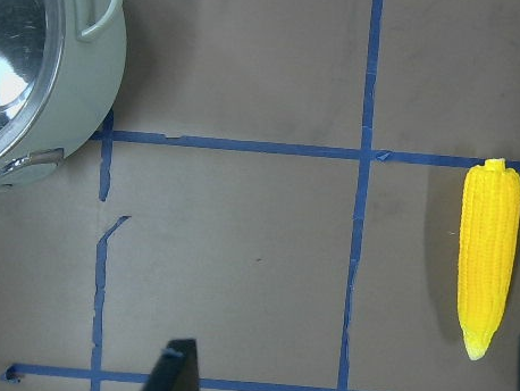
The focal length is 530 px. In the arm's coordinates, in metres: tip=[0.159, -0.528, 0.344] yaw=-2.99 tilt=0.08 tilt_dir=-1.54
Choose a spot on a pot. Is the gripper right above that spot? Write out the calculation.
Pot: pixel (65, 80)
Spot straight below the gripper: (328, 210)
Error right in the picture ~ -0.184 m
Error up in the picture ~ 0.111 m
Picture right, in the arm's axes = (cos(yaw), sin(yaw)) = (cos(-2.99), sin(-2.99)) = (-0.989, -0.151)
Picture up, in the arm's axes = (-sin(yaw), cos(yaw)) = (0.151, -0.989)
Move = error right * picture right + error up * picture up = -0.184 * (-0.989, -0.151) + 0.111 * (0.151, -0.989) = (0.199, -0.082) m
New position = tip + move = (0.159, -0.528) + (0.199, -0.082) = (0.358, -0.610) m
Length of the move = sqrt(0.199**2 + (-0.082)**2) = 0.215 m
Lined up (within 0.02 m)? 0.215 >= 0.02, so no
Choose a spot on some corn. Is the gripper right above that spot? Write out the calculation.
Corn: pixel (493, 190)
Spot straight below the gripper: (328, 210)
Error right in the picture ~ 0.141 m
Error up in the picture ~ 0.020 m
Picture right, in the arm's axes = (cos(yaw), sin(yaw)) = (cos(-2.99), sin(-2.99)) = (-0.989, -0.151)
Picture up, in the arm's axes = (-sin(yaw), cos(yaw)) = (0.151, -0.989)
Move = error right * picture right + error up * picture up = 0.141 * (-0.989, -0.151) + 0.020 * (0.151, -0.989) = (-0.136, -0.041) m
New position = tip + move = (0.159, -0.528) + (-0.136, -0.041) = (0.023, -0.569) m
Length of the move = sqrt((-0.136)**2 + (-0.041)**2) = 0.142 m
Lined up (within 0.02 m)? 0.142 >= 0.02, so no
